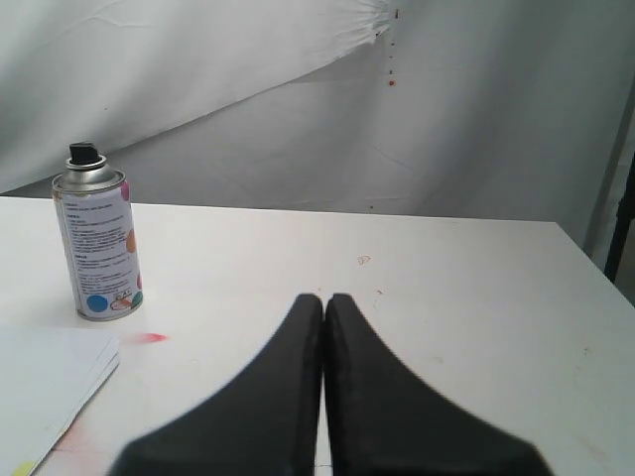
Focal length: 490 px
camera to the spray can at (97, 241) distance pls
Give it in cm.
43cm
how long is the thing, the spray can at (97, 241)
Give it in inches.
7in
